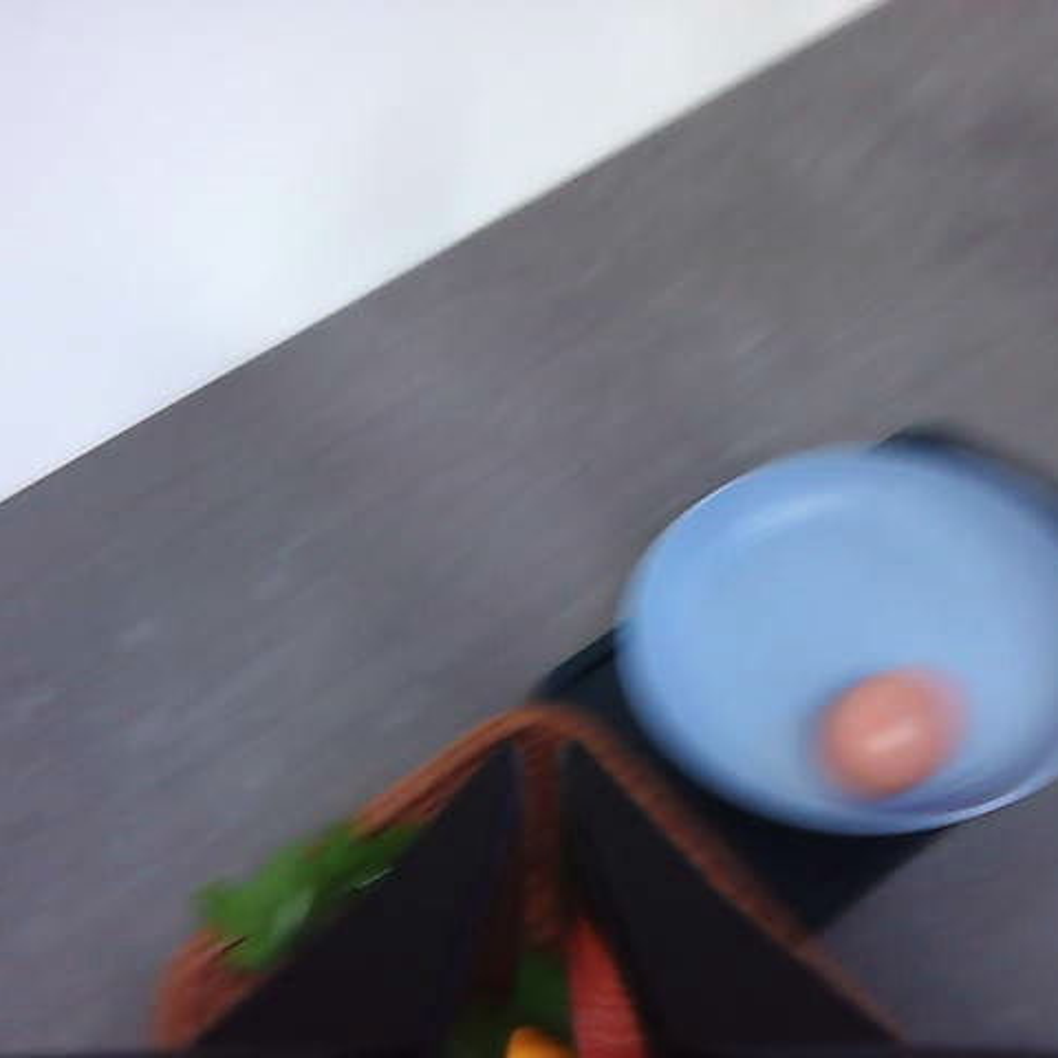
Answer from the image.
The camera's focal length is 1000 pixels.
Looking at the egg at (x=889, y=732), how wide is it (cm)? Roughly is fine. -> The egg at (x=889, y=732): about 7 cm.
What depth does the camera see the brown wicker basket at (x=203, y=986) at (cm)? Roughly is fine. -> Estimated at 37 cm.
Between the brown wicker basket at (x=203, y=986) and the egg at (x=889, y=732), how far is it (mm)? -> My estimate is 282 mm.
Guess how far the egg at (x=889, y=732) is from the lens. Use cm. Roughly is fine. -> Estimated at 41 cm.
